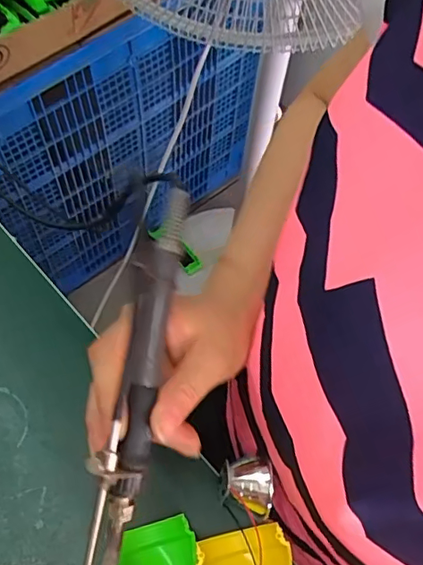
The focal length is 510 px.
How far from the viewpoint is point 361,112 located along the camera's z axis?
214 millimetres

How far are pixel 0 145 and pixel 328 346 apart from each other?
2.306ft

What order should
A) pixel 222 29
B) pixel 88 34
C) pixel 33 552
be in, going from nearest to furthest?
pixel 33 552
pixel 222 29
pixel 88 34

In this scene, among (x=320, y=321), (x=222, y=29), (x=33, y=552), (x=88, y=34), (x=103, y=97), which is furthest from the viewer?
(x=103, y=97)

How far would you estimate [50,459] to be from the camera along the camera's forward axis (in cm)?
31.4

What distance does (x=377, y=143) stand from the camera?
0.21m

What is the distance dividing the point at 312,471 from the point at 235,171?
4.014 ft

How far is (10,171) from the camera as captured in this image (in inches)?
32.13

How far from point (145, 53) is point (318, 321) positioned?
2.550 feet

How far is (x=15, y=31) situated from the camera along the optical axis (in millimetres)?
681

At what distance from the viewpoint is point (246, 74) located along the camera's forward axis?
1136 millimetres

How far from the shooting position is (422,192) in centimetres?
19.1

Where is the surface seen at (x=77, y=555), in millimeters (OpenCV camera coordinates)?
(-80, 163, 286)

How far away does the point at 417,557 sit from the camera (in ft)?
0.62

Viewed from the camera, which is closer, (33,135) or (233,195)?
(33,135)

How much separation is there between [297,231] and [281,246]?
0.67 inches

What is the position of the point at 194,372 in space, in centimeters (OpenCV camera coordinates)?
(-0.8, 4.5, 24.8)

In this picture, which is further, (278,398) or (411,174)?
(278,398)

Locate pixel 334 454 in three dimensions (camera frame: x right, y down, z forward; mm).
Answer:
(49, 68, 201)

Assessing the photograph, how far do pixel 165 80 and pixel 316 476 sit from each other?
2.828ft

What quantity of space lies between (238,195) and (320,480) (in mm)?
1176

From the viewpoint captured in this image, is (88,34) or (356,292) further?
(88,34)

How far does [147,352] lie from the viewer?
236 mm
